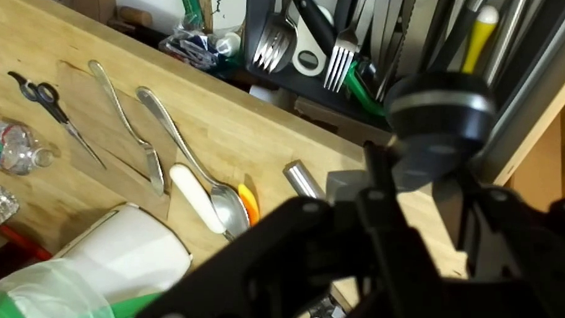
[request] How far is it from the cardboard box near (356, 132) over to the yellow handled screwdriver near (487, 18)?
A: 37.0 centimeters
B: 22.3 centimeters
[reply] B
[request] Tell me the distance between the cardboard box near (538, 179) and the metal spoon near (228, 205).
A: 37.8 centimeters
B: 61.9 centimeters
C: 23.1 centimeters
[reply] A
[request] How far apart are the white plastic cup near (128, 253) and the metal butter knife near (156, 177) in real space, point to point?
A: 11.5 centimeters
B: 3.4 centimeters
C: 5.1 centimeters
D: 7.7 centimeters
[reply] A
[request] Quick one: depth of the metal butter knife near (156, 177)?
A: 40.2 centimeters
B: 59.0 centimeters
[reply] B
